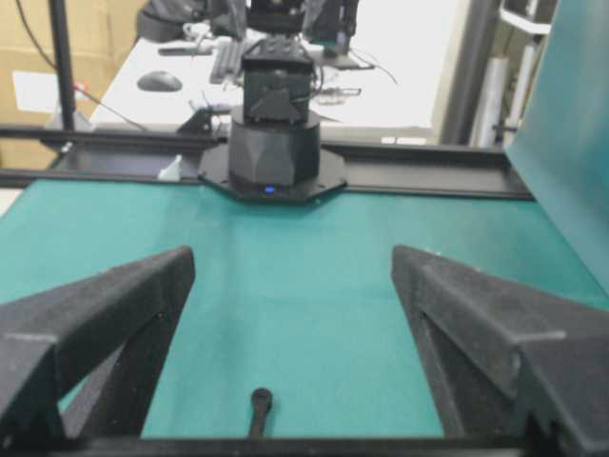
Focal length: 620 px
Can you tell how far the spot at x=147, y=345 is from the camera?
Around 5.1 inches

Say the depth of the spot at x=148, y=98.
Around 54.4 inches

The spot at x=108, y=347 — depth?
Around 4.0 inches

